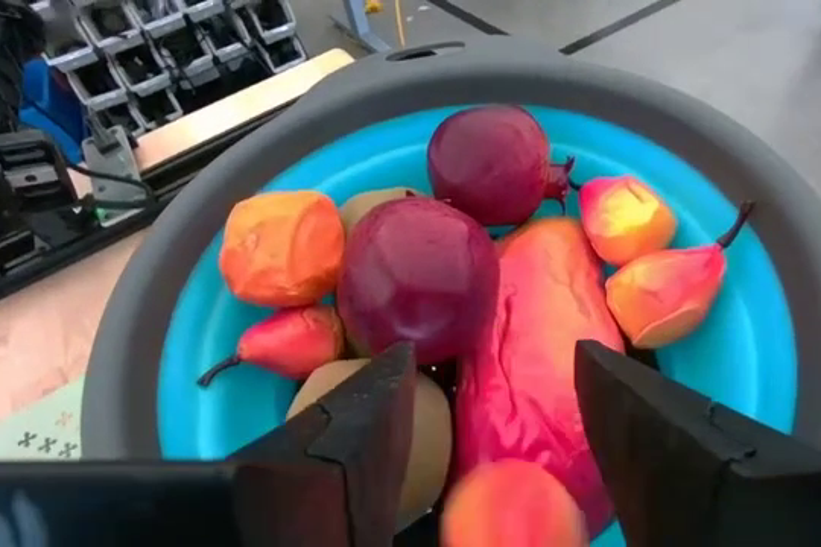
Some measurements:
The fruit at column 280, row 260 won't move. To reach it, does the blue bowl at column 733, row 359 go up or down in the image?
up
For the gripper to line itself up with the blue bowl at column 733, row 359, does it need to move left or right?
right
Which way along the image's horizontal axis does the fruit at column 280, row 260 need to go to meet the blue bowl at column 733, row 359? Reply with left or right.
right
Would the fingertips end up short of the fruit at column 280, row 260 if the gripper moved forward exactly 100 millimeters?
No.
